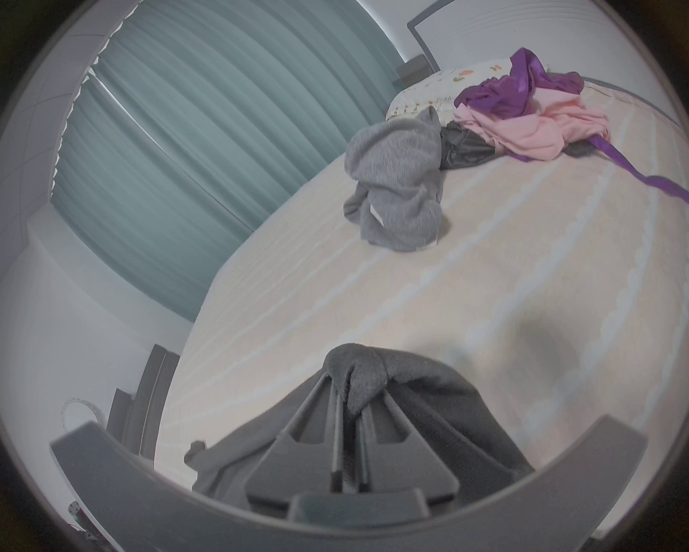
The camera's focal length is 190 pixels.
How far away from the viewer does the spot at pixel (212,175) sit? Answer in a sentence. Looking through the camera, the spot at pixel (212,175) is about 107.3cm away.
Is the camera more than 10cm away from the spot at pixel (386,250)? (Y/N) Y
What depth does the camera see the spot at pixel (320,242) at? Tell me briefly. The spot at pixel (320,242) is at a depth of 37.9cm.
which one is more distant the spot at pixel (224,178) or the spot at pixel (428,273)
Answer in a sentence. Ranking the spot at pixel (224,178) and the spot at pixel (428,273) by depth, the farther comes out as the spot at pixel (224,178).
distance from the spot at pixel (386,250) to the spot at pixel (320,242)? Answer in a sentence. The real-world distance between the spot at pixel (386,250) and the spot at pixel (320,242) is approximately 17.6cm.
